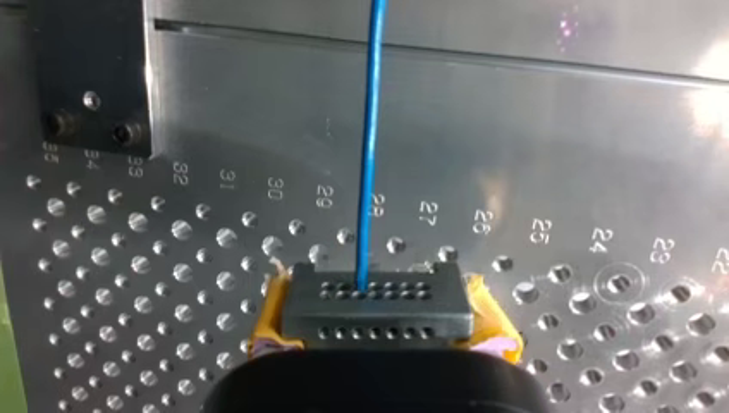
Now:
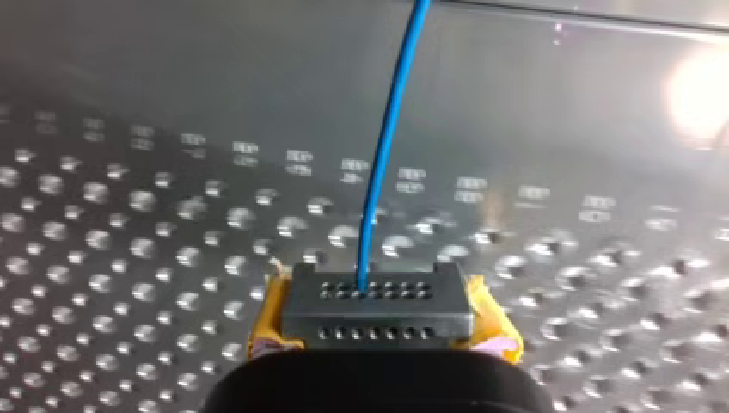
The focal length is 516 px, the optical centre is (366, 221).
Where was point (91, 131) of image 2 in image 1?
[325, 198]
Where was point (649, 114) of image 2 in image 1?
out of view
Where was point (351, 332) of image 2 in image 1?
moved
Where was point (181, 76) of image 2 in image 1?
[429, 148]
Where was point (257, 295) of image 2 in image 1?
hidden
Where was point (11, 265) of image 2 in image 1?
[217, 321]
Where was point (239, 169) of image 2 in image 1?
[477, 236]
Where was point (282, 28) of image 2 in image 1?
[546, 104]
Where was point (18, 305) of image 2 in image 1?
[218, 359]
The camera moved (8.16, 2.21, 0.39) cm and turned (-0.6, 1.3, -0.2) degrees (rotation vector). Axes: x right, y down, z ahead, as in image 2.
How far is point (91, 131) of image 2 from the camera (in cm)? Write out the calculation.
Match in image 1: (325, 198)
Lens distortion: small
Corrected for the turn = (325, 198) rotated by (0.6, -1.3, 0.2) degrees = (313, 192)
Disparity in x = 313 - 91 = 222 px
Pixels from centre = 313 - 366 = -53 px
Depth = (focal length * move right - pixels from centre * move ahead) / disparity = (516 * 8.16 - (-53) * 0.39) / 222 = (4210.56 - (-20.67)) / 222 = 4231.23 / 222 = 19.1 cm
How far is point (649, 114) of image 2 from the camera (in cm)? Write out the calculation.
Match in image 1: out of view, so can't triangulate
Depth ~ 15.3 cm
